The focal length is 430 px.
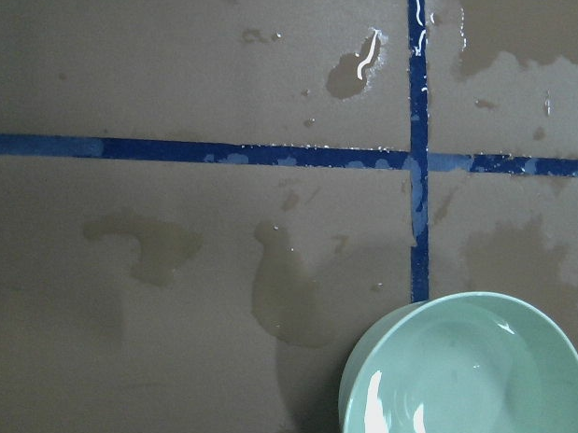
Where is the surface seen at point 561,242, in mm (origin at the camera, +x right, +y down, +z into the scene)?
(155, 15, 245)

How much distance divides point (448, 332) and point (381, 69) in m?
0.142

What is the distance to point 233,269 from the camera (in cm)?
21.3

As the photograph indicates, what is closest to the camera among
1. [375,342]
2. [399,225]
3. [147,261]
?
[375,342]

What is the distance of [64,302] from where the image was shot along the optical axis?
19.9cm

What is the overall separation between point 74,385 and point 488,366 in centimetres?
20.4

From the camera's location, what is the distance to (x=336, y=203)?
0.223 meters

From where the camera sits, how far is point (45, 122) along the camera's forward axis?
200mm

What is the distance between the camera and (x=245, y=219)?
8.46 inches

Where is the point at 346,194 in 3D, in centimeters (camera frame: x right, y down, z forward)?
(3.0, -1.1, 22.5)

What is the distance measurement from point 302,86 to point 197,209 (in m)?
0.082

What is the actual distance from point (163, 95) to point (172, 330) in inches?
4.44

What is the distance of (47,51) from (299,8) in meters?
0.123

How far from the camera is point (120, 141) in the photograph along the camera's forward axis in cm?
20.6

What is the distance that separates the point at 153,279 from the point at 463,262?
161 mm

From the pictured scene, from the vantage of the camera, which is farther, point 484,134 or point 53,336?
point 484,134

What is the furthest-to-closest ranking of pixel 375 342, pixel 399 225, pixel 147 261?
pixel 399 225 > pixel 147 261 > pixel 375 342

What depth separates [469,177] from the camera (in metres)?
0.237

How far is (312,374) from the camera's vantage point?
8.57 inches

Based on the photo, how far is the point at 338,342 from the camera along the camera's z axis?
221 millimetres

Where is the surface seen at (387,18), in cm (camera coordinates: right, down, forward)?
(5.3, -10.6, 23.2)

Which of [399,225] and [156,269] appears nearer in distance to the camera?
[156,269]
